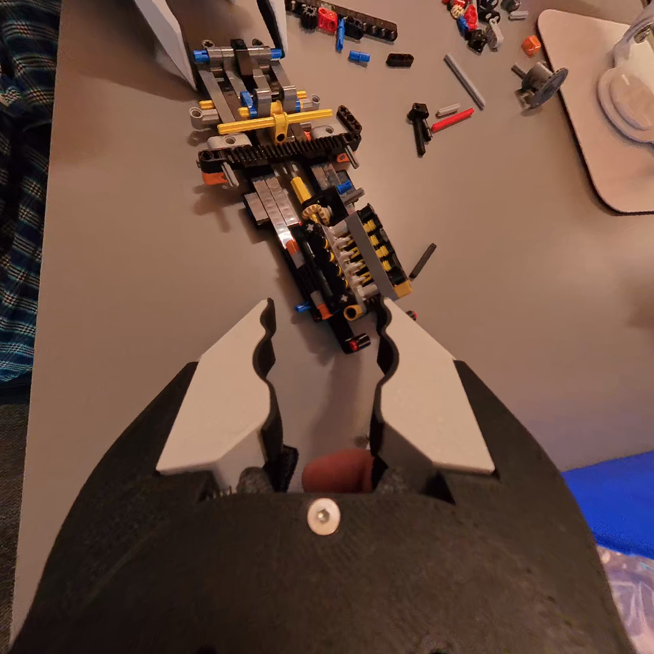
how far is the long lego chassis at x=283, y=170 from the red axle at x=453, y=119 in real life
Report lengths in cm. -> 15.1 cm
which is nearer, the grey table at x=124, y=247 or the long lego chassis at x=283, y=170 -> the grey table
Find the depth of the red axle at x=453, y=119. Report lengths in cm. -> 22.0 cm
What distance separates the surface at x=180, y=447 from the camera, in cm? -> 6.5 cm
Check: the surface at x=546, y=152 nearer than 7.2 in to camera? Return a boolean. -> false
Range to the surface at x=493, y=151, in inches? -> 9.1 in
